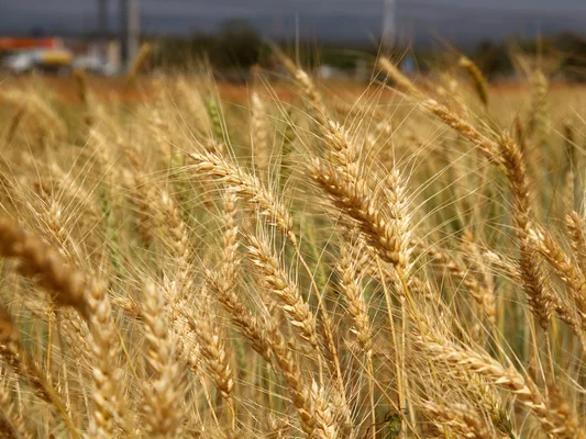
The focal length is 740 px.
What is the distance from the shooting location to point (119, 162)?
9.60ft

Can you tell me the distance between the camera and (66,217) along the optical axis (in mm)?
1666

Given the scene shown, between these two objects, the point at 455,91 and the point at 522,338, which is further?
the point at 455,91

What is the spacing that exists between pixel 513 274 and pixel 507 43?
3.72 m

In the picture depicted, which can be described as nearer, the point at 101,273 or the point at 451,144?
the point at 101,273

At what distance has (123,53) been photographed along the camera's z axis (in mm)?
26639

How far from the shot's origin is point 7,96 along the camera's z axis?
4560 mm

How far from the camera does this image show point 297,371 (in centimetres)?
135

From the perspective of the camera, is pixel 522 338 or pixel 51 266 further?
pixel 522 338

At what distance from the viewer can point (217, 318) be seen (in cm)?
171

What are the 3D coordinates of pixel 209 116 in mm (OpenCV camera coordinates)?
(-328, -404, 2898)

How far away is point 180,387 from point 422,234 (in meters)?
1.54

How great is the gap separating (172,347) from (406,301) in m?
0.57

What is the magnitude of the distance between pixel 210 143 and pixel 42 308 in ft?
1.84

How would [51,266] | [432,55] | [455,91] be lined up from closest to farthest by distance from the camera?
1. [51,266]
2. [455,91]
3. [432,55]

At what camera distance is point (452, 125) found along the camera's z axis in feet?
6.37

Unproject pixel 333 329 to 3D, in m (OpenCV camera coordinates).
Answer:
(0.09, 0.25, 1.67)

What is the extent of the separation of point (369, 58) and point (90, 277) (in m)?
2.97

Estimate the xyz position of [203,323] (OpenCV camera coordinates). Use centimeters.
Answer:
(-17, 19, 138)

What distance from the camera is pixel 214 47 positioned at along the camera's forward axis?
646 centimetres

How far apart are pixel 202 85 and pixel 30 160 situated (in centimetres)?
180

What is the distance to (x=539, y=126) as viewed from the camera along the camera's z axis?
423 cm

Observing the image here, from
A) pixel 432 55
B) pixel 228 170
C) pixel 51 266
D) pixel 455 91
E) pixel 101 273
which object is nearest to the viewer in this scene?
pixel 51 266
